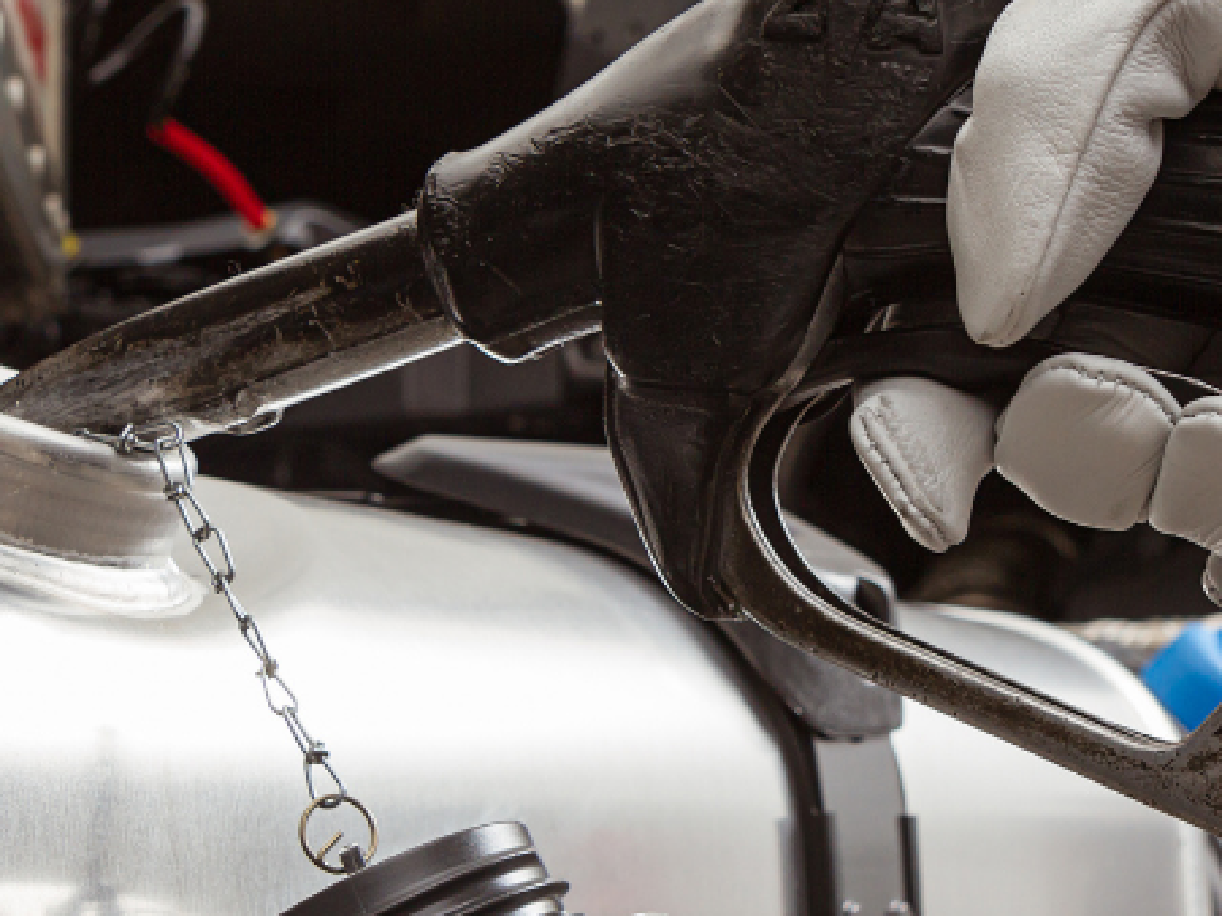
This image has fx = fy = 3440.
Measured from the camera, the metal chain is sixty-five centimetres away.
